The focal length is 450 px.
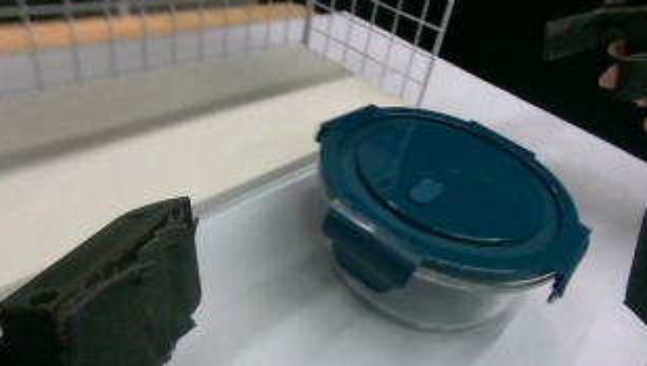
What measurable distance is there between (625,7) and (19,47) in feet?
1.524

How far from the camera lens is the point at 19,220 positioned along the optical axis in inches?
9.33

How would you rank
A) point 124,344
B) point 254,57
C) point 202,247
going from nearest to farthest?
1. point 124,344
2. point 202,247
3. point 254,57

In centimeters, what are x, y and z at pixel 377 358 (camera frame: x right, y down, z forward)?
(2.7, 8.8, 22.1)

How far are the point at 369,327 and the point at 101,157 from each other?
188 mm

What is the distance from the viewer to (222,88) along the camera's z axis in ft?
1.248

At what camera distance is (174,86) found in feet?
1.213

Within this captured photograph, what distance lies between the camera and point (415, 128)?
0.900ft

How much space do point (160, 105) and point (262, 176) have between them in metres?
0.101

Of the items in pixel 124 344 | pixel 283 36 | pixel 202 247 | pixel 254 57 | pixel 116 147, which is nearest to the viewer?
pixel 124 344

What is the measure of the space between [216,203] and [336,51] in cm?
30.6

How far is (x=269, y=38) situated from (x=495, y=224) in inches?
14.57

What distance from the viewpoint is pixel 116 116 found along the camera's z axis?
323 millimetres

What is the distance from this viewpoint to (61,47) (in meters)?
0.411

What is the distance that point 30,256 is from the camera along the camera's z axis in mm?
221

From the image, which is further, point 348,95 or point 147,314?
point 348,95

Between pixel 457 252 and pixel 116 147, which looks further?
pixel 116 147

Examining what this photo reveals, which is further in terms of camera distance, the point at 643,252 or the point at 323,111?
the point at 323,111

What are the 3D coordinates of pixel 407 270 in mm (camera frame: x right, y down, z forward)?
(35, 37, 187)

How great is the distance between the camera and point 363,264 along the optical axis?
204 mm

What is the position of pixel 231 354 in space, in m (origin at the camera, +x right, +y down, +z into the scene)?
(-0.042, 0.080, 0.212)

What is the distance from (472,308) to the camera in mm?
237

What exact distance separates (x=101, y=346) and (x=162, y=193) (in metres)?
0.217
